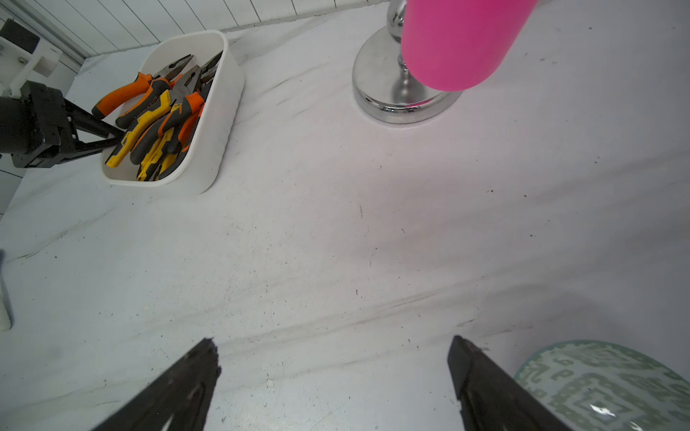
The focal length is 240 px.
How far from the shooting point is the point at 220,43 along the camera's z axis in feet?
1.219

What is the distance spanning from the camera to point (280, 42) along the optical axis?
1.368 feet

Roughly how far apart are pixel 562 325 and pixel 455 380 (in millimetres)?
187

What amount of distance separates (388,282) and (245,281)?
173mm

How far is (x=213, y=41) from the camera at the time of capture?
1.244 feet

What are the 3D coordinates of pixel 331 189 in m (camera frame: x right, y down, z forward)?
(-0.005, -0.031, 0.306)

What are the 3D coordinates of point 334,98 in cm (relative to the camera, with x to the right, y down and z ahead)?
(-0.1, -15.8, 35.0)

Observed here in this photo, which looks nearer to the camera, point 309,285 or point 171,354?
point 309,285

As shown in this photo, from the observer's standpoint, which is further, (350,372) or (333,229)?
(333,229)

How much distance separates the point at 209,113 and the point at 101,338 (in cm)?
32.3

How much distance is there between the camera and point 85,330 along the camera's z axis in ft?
1.120

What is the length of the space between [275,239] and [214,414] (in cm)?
18.6

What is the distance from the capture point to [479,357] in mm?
82

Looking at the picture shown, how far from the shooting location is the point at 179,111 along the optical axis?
32.8cm

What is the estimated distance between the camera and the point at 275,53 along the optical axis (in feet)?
1.354

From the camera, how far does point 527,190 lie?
24.7 centimetres

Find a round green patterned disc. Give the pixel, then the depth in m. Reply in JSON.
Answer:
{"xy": [597, 380], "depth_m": 0.178}

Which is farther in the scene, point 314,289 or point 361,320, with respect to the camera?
point 314,289
